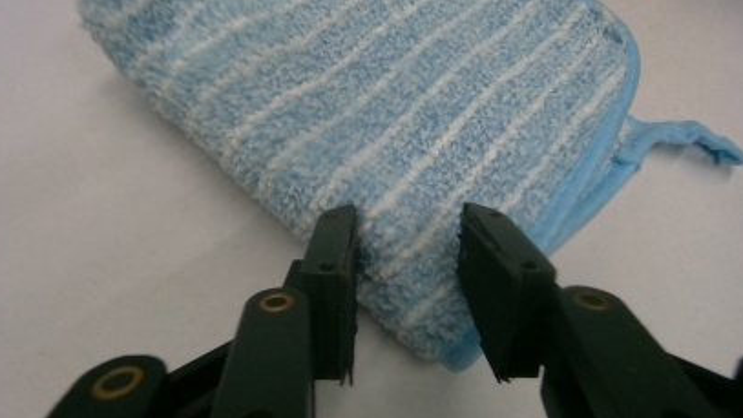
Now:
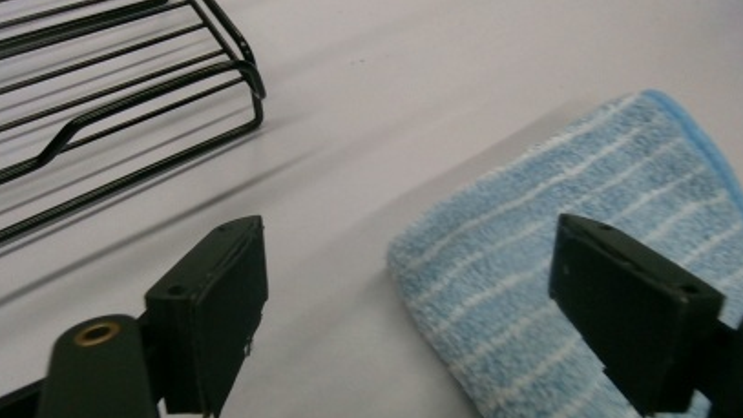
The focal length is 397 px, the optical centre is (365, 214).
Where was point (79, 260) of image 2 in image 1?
out of view
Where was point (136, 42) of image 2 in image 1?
out of view
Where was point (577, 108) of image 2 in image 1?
out of view
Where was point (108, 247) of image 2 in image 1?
out of view
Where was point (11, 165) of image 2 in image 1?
out of view
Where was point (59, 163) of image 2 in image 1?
out of view
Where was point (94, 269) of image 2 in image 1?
out of view
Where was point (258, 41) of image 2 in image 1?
out of view
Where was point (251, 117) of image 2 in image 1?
out of view
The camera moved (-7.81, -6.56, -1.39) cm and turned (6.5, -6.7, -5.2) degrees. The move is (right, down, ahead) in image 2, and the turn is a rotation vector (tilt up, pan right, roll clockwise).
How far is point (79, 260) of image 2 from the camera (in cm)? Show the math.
Match in image 1: out of view, so can't triangulate
Depth by eye ≈ 14.9 cm
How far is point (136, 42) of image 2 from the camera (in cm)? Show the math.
Match in image 1: out of view, so can't triangulate
Depth by eye ≈ 20.3 cm
